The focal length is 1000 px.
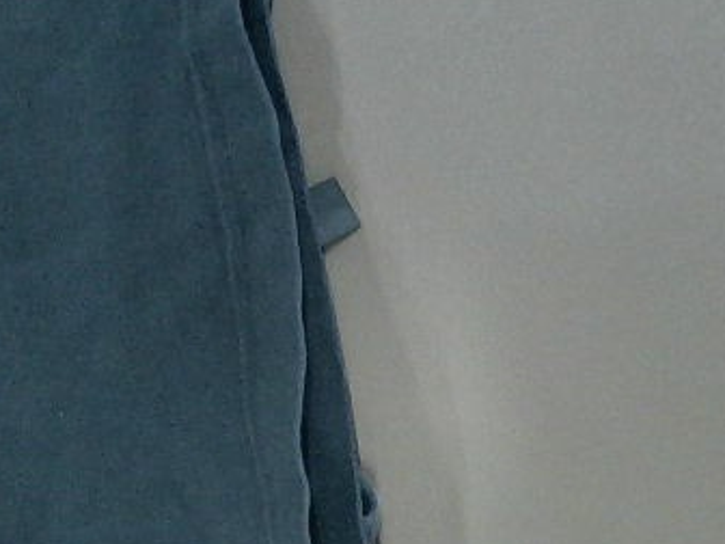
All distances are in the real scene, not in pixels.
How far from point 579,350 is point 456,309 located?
35 millimetres

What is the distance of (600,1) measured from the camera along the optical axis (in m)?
0.26

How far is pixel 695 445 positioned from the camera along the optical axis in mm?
255

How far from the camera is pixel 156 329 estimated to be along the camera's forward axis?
0.29 m

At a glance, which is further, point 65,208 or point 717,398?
point 65,208

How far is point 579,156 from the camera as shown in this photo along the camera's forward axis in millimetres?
264

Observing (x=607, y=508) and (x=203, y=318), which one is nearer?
(x=607, y=508)

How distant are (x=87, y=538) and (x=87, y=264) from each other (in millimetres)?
84

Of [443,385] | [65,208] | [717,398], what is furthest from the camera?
[65,208]

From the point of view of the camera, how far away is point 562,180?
0.27 metres

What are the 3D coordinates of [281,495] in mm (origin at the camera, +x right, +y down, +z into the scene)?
(-23, 63, 277)

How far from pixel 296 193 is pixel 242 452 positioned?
0.07m

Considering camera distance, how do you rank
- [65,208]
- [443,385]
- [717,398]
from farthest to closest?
[65,208] > [443,385] > [717,398]

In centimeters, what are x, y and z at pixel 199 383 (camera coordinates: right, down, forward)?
(-4.7, 3.2, 28.7)

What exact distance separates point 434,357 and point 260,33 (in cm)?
10.1

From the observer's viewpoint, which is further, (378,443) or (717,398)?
(378,443)

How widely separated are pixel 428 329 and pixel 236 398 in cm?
5.9

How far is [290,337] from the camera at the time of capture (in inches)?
10.93

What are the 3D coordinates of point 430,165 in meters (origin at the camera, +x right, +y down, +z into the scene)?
(0.019, -0.029, 0.276)

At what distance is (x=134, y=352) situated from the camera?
0.29 meters

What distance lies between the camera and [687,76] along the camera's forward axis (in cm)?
25.5

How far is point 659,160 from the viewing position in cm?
25.7
